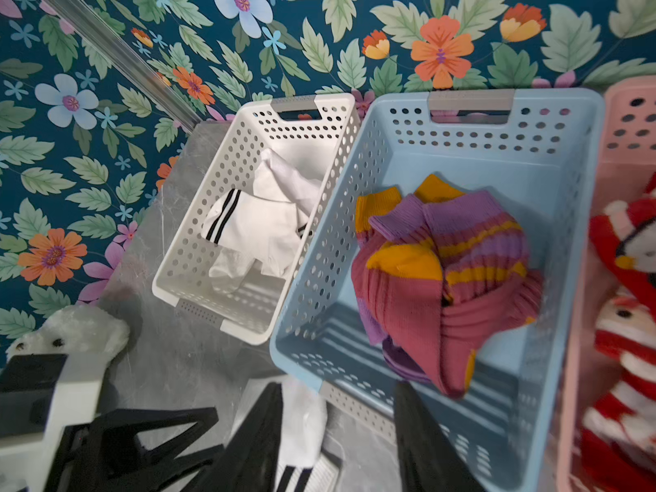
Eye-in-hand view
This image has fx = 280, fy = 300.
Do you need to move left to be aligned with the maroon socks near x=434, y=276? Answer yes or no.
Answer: no
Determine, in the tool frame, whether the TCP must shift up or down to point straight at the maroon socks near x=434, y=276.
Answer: You'd move down.
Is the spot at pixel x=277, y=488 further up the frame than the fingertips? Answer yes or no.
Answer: No.
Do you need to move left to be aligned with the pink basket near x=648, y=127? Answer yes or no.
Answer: no
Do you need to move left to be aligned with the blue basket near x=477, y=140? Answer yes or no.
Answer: no
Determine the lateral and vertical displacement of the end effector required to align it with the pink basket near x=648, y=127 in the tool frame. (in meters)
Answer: The alignment correction needed for the pink basket near x=648, y=127 in gripper coordinates is 0.273 m to the right and 0.062 m up.
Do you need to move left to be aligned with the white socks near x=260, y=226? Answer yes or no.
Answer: yes
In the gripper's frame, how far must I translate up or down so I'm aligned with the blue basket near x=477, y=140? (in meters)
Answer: The up/down move of the end effector in its own frame that lines it up with the blue basket near x=477, y=140 is 0.042 m up.
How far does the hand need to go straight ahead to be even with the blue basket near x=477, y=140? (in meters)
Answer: The blue basket near x=477, y=140 is 0.264 m ahead.
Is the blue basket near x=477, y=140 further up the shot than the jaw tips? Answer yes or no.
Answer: Yes.
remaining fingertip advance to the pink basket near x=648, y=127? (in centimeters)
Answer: 19.2 cm in the pointing direction.
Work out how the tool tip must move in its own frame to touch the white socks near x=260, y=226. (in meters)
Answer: You'd move 0.095 m to the left, 0.063 m down and 0.275 m forward.
